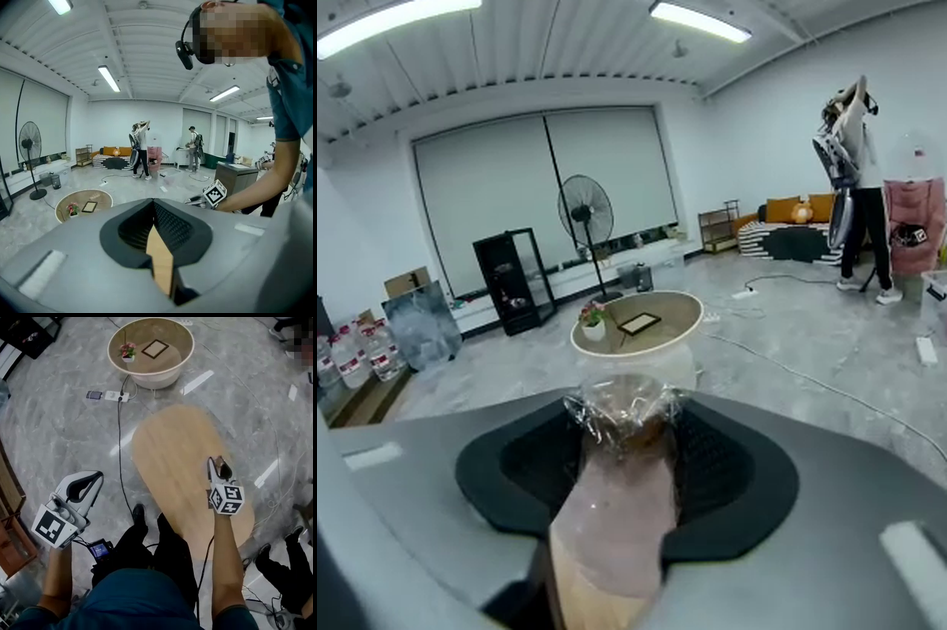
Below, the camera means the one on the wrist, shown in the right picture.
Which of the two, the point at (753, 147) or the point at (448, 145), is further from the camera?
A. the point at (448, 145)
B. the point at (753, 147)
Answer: B. the point at (753, 147)
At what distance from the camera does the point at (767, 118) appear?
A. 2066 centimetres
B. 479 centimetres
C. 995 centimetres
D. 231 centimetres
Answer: D. 231 centimetres
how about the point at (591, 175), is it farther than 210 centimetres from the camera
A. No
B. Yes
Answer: B. Yes
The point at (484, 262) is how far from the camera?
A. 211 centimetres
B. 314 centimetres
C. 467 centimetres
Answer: A. 211 centimetres
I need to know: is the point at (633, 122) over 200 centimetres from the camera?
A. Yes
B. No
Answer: A. Yes
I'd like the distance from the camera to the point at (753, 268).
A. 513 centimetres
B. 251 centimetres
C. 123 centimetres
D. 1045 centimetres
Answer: B. 251 centimetres
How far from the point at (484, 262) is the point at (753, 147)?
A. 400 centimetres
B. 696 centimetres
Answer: A. 400 centimetres
